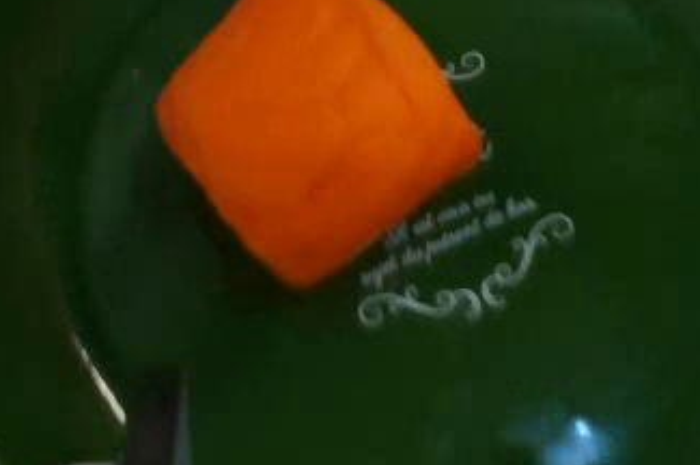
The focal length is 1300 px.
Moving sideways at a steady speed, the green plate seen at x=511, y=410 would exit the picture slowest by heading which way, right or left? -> left
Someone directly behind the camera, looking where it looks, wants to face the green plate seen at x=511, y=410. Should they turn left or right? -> right
